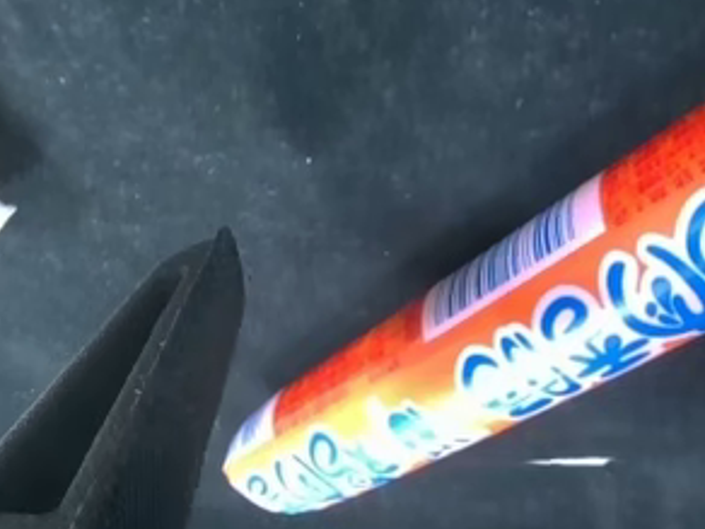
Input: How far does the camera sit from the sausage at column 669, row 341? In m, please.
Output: 0.11 m from the camera.
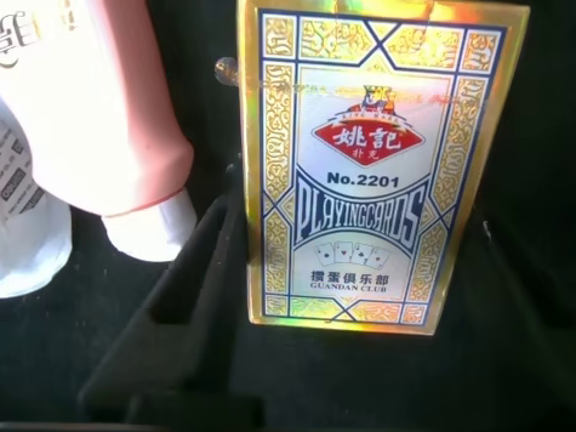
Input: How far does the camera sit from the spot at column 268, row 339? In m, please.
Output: 0.16 m from the camera.
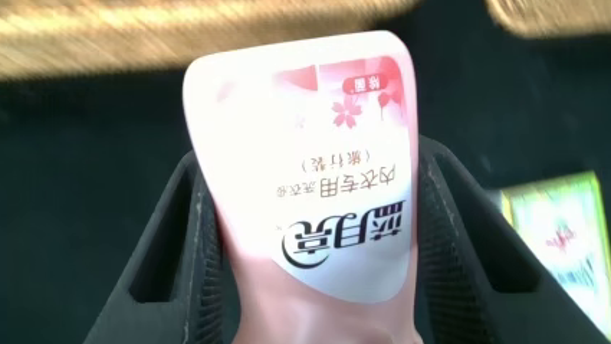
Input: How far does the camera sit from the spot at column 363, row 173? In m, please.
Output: 0.10 m from the camera.
